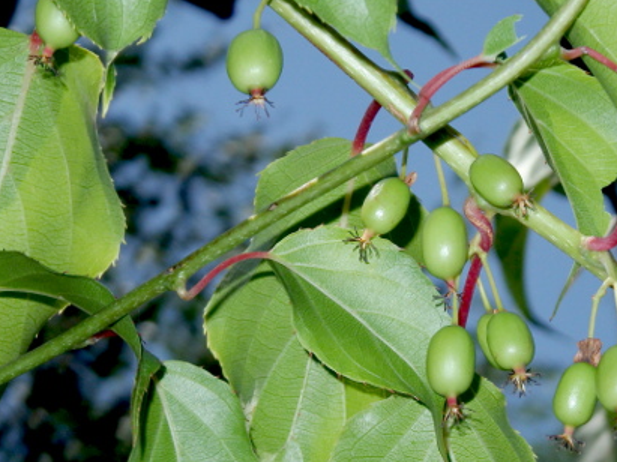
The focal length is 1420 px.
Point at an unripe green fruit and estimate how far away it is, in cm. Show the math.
Pixel: (445, 243)
Edges: (443, 207), (446, 279)
Size in the image = √((446 − 443)² + (279 − 207)²) = 72 px
True size ≈ 2.1 cm
Distance from the camera = focal length × true size / size in the image = 1420 × 2.1 / 72 = 41.4 cm
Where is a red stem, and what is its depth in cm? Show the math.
Pixel: (222, 267)
Edges: (182, 296), (264, 251)
Size in the image = √((264 − 182)² + (296 − 251)²) = 94 px
True size ≈ 2.7 cm
Distance from the camera = focal length × true size / size in the image = 1420 × 2.7 / 94 = 40.8 cm
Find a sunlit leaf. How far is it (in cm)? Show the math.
Pixel: (361, 309)
Edges: (285, 237), (433, 393)
Size in the image = √((433 − 285)² + (393 − 237)²) = 215 px
True size ≈ 6.4 cm
Distance from the camera = focal length × true size / size in the image = 1420 × 6.4 / 215 = 42.3 cm
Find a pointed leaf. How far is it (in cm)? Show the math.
Pixel: (278, 371)
Edges: (224, 282), (328, 455)
Size in the image = √((328 − 224)² + (455 − 282)²) = 202 px
True size ≈ 6.8 cm
Distance from the camera = focal length × true size / size in the image = 1420 × 6.8 / 202 = 47.8 cm
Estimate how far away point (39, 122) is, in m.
0.478
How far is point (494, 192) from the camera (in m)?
0.403
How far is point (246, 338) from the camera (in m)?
0.475
